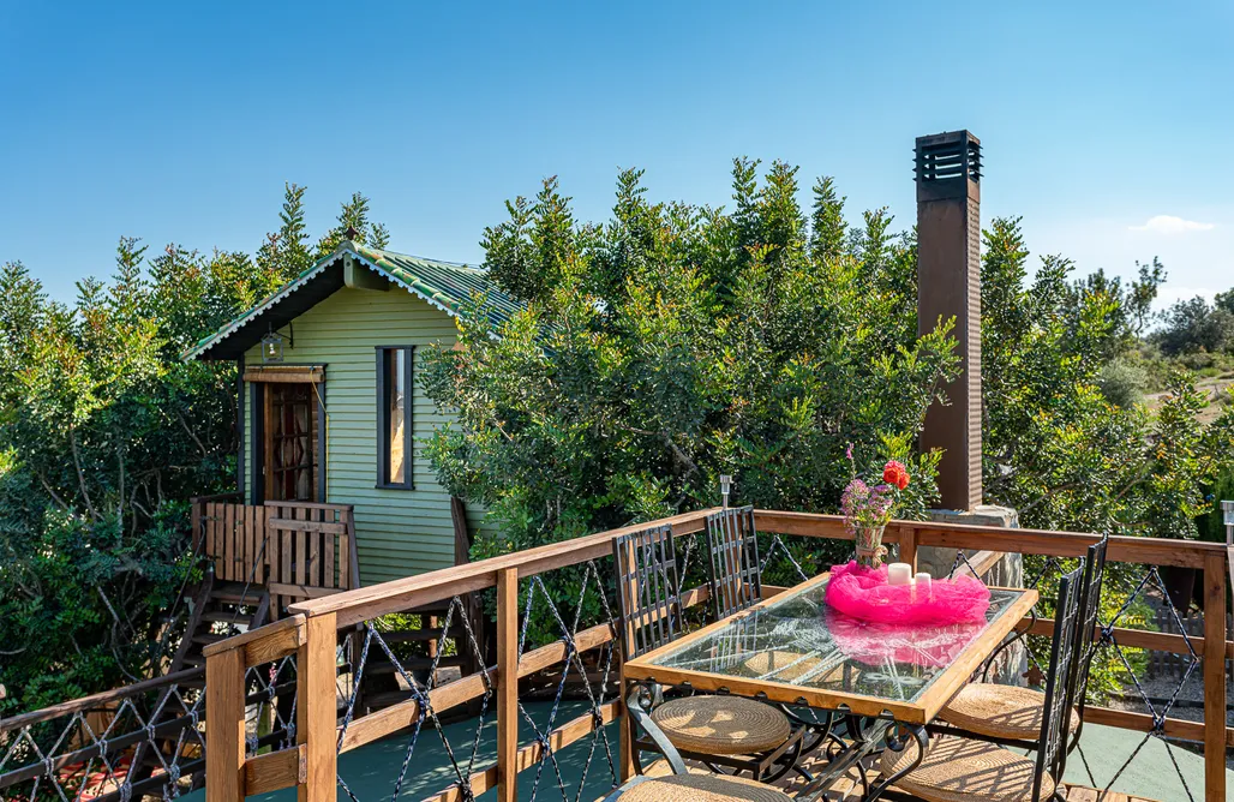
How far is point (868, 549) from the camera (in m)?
3.473
